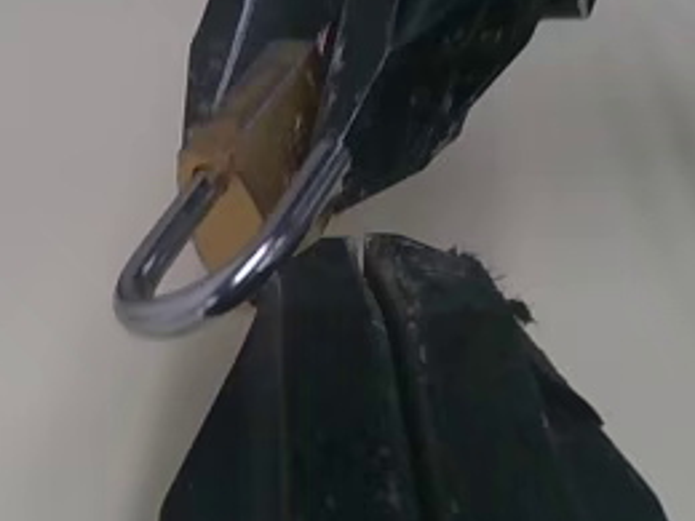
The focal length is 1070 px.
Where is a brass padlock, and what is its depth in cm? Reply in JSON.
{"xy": [252, 145], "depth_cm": 11.2}
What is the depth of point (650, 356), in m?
0.274
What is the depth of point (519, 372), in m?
0.072
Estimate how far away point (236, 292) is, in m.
0.107
